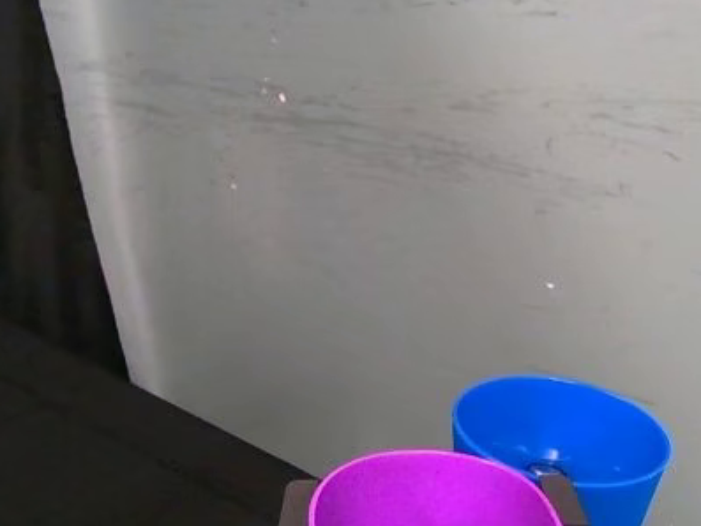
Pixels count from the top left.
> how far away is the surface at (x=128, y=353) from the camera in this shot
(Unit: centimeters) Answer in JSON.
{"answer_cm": 110.9}
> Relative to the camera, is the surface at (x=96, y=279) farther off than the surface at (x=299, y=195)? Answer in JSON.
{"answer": true}
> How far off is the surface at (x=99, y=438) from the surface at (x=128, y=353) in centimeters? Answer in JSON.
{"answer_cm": 63.5}
